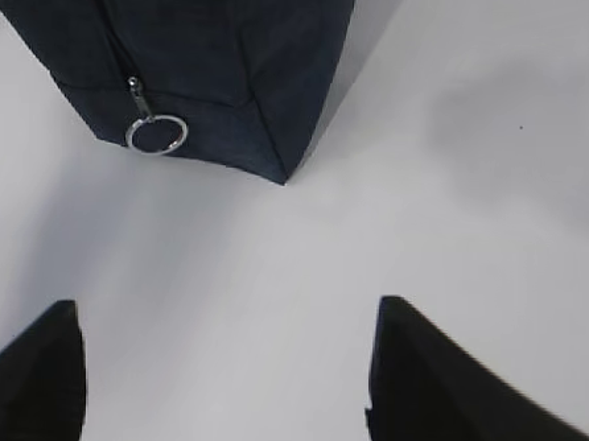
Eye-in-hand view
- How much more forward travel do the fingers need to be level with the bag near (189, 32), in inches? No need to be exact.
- Something like 6 in.
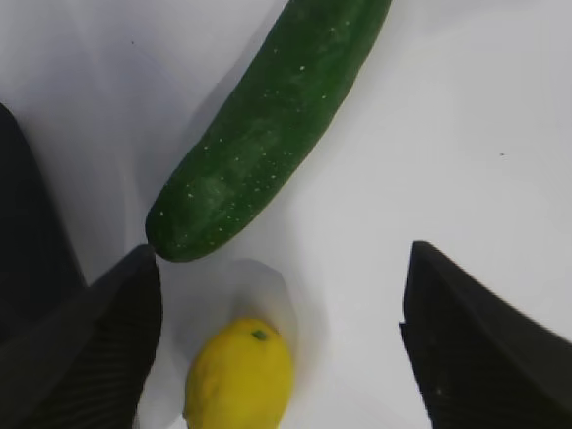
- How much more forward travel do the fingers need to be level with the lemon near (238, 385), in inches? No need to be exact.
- Something like 2 in.
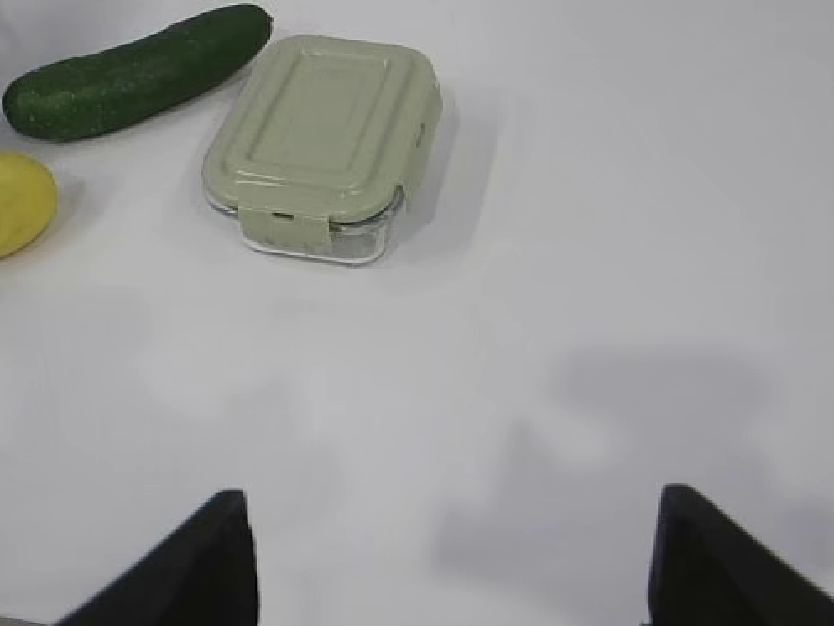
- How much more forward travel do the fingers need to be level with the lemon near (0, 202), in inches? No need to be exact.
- Something like 13 in.
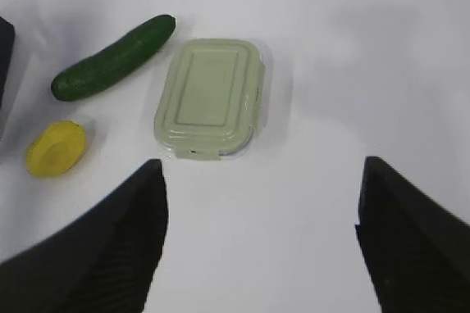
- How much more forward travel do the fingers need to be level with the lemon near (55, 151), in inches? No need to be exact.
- Something like 11 in.
